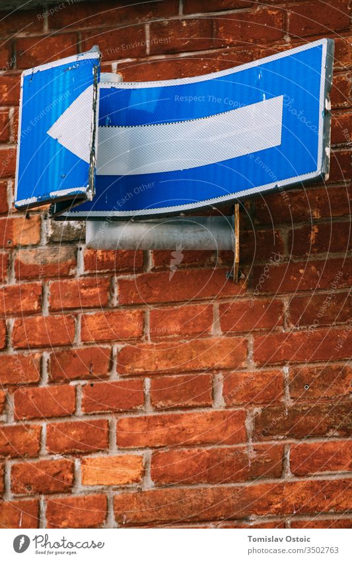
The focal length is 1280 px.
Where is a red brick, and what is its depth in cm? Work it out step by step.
Position in the image: (185, 69)
Opposite edges: (124, 80), (255, 51)
Span in pixels = √((255 − 124)² + (80 − 51)²) = 134 px
True span ≈ 27.0 cm
Depth = focal length × true span ÷ span in pixels = 1280 × 27.0 ÷ 134 = 257.9 cm
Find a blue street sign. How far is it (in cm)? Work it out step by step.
Position in the image: (205, 137)
Opposite edges: (20, 176), (326, 105)
Span in pixels = √((326 − 20)² + (176 − 105)²) = 314 px
True span ≈ 56.2 cm
Depth = focal length × true span ÷ span in pixels = 1280 × 56.2 ÷ 314 = 229.1 cm
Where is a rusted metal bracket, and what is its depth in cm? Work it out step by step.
Position in the image: (236, 247)
Opposite edges: (235, 283), (237, 203)
Span in pixels = √((237 − 235)² + (283 − 203)²) = 80 px
True span ≈ 15.1 cm
Depth = focal length × true span ÷ span in pixels = 1280 × 15.1 ÷ 80 = 241.6 cm
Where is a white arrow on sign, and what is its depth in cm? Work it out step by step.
Position in the image: (170, 138)
Opposite edges: (51, 136), (279, 132)
Span in pixels = √((279 − 51)² + (136 − 132)²) = 228 px
True span ≈ 40.9 cm
Depth = focal length × true span ÷ span in pixels = 1280 × 40.9 ÷ 228 = 229.6 cm
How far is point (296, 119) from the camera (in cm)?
220.0
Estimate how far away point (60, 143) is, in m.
2.236
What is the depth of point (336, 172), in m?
2.477
